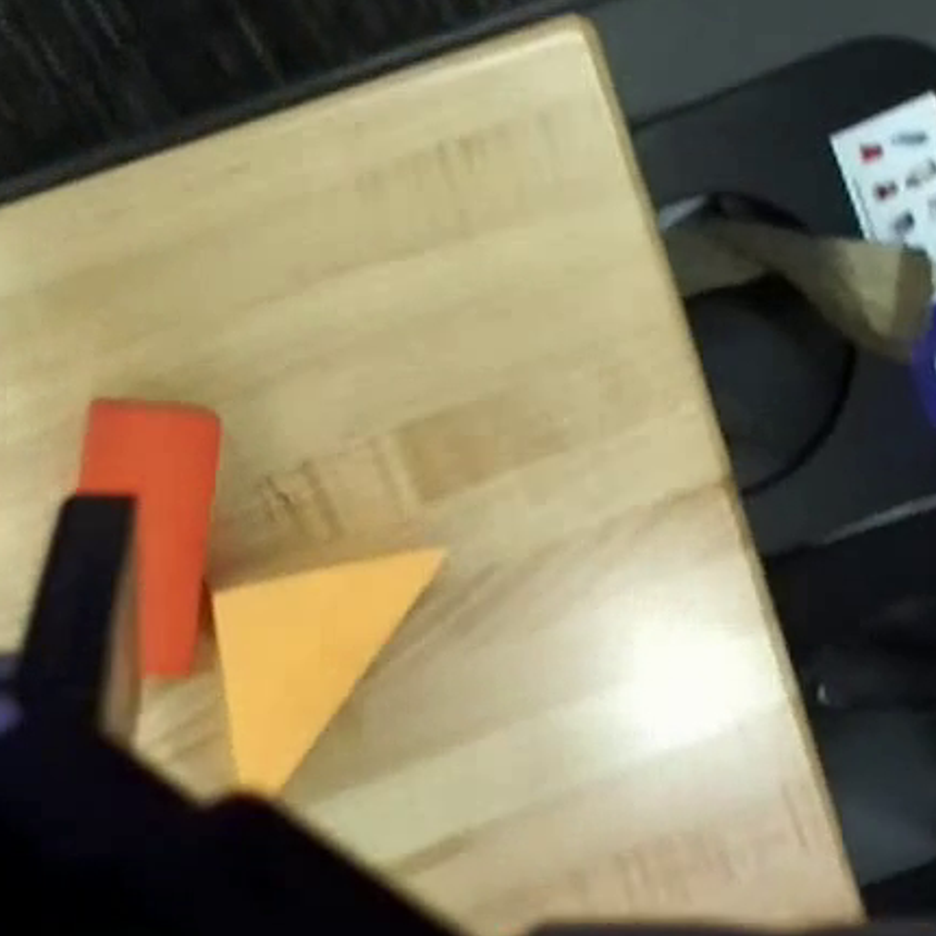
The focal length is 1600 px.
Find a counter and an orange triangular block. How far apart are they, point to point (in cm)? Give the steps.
Counter: pixel (419, 199), depth ≈ 50.8 cm
Orange triangular block: pixel (312, 654), depth ≈ 47.2 cm
Difference across the image ≈ 14.3 cm
Depth difference = 50.8 − 47.2 = 3.6 cm
Straight-line distance = √(difference across the image² + depth difference²) = √(14.3² + 3.6²) = 14.7 cm
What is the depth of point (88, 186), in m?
0.49
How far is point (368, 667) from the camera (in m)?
0.51
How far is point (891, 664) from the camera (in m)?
1.12
